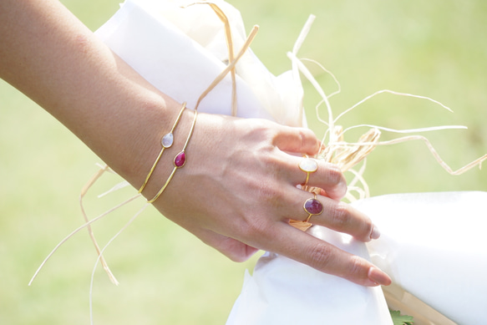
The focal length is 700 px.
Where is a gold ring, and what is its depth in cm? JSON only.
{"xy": [312, 207], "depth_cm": 44.8}
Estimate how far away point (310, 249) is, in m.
0.45
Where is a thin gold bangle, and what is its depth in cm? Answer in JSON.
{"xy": [177, 161], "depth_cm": 45.4}
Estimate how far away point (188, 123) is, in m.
0.46
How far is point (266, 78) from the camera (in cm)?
49.4
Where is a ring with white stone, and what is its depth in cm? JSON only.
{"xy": [307, 167], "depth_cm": 45.6}
